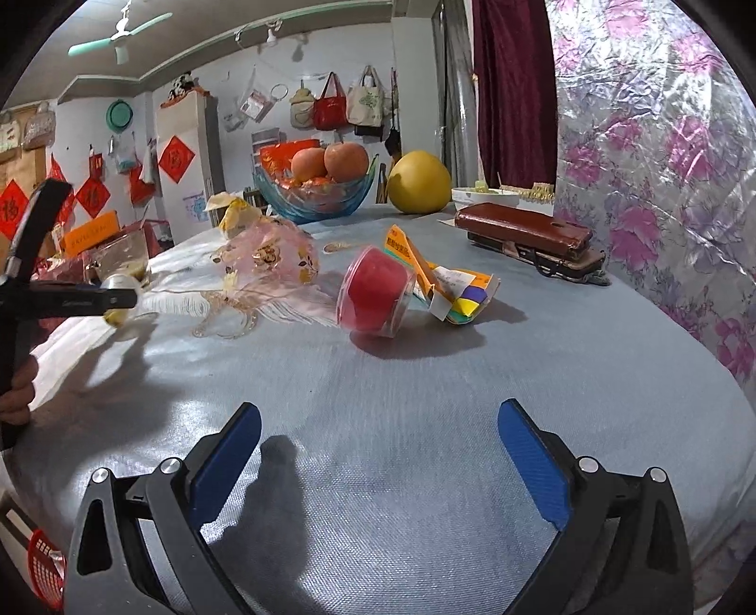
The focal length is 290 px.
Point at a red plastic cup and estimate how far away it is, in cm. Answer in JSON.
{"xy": [373, 294], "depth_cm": 15.1}
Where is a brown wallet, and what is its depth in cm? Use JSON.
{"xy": [525, 232], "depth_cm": 25.9}
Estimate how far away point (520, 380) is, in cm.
13.0
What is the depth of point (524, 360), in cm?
14.4
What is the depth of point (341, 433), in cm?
11.2
